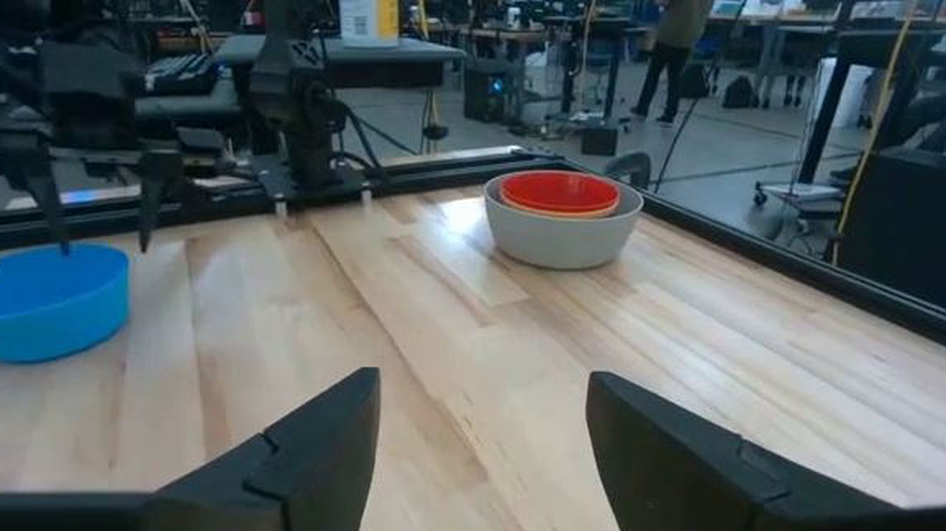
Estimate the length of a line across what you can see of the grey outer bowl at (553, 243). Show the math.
Real span ≈ 13.7 cm
Edges: (489, 221), (634, 226)
Apparent span = √((634 - 489)² + (226 - 221)²) = 145 px
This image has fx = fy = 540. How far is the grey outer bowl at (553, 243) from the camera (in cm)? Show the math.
Distance = focal length × real span / apparent span = 540 × 13.7 / 145 = 51.0 cm
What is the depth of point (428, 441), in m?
0.318
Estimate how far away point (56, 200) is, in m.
0.390
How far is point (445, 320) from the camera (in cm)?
43.7
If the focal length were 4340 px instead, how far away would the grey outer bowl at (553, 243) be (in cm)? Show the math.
Distance = focal length × real span / apparent span = 4340 × 13.7 / 145 = 410.1 cm
